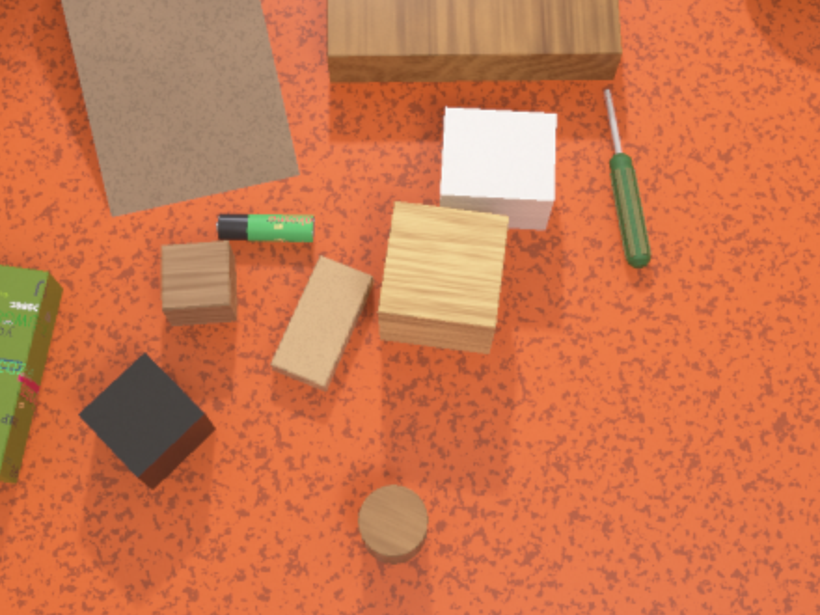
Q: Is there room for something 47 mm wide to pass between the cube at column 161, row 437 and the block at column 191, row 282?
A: no
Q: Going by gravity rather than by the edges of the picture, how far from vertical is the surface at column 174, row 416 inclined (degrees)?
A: 90°
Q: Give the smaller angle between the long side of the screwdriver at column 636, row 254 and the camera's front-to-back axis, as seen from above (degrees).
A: 7°
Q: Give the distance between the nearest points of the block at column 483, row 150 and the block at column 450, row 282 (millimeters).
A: 10 mm
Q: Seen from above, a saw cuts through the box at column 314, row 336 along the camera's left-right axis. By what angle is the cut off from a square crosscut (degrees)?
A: 22°
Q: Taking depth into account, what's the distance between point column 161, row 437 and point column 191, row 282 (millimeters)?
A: 80 mm
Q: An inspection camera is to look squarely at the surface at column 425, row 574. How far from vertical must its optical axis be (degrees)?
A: 0°
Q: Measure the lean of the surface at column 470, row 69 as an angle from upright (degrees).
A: 0°
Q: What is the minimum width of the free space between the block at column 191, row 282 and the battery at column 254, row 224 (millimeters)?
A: 9 mm
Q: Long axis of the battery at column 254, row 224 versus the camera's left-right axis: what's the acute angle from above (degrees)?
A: 2°
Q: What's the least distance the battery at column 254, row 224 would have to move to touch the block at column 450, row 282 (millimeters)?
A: 42 mm
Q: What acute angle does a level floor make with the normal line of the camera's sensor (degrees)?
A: 75°
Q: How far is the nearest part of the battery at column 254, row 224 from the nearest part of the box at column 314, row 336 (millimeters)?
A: 11 mm
